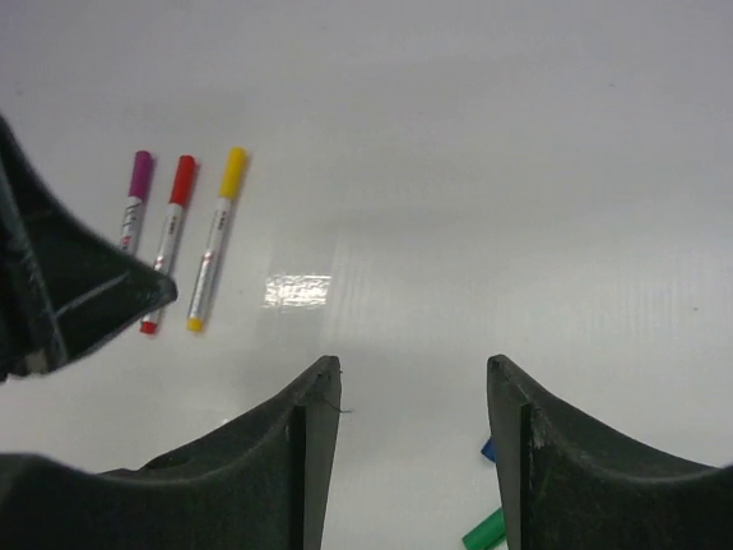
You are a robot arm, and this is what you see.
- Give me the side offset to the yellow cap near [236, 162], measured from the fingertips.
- left by 13.5cm
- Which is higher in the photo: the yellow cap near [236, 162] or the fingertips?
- the yellow cap near [236, 162]
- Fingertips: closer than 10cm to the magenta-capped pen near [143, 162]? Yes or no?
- no
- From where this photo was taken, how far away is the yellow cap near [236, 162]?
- approx. 37.8cm
